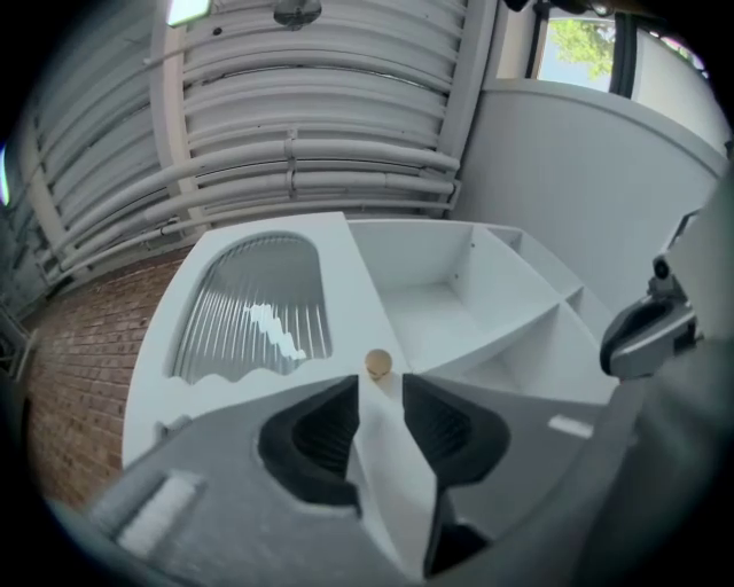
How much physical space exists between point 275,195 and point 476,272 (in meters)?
1.048

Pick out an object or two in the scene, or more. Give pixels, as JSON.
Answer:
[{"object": "small round wooden knob", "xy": [376, 365]}]

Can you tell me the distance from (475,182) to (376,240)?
47.20 inches

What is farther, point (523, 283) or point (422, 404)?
point (523, 283)

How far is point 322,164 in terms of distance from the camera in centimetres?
81.3

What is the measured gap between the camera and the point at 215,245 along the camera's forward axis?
24.7cm

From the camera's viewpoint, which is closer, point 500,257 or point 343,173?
point 500,257

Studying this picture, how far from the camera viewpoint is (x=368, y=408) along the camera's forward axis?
0.413 ft

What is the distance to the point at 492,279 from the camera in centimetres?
46.3

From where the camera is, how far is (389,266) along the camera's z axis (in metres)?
0.514

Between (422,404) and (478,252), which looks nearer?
(422,404)

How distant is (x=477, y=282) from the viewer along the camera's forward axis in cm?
51.6

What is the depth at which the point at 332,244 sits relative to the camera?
26.9cm

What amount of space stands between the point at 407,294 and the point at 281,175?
33.96 inches

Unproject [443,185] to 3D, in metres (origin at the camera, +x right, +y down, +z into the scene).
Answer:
(0.472, -0.711, 1.015)

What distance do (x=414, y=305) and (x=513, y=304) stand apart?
11.57 inches

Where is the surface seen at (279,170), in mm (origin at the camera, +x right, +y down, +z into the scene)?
(-508, -652, 757)

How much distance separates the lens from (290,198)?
2.862 feet
